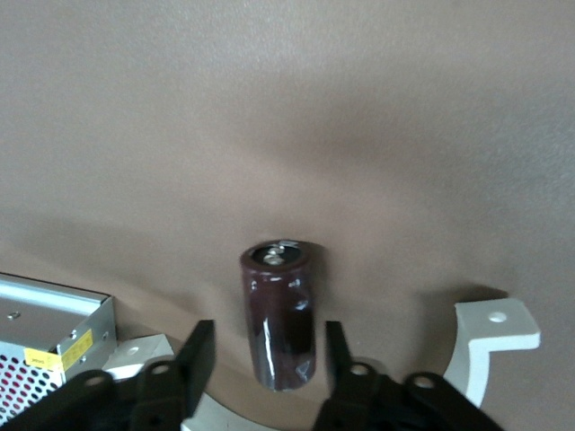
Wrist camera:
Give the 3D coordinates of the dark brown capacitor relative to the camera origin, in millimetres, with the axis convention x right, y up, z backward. [-4, -36, -137]
